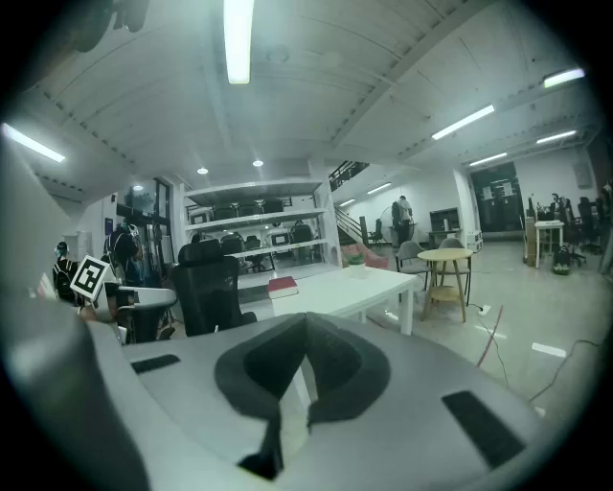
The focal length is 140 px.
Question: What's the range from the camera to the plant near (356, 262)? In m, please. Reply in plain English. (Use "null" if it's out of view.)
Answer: Somewhere near 0.86 m.

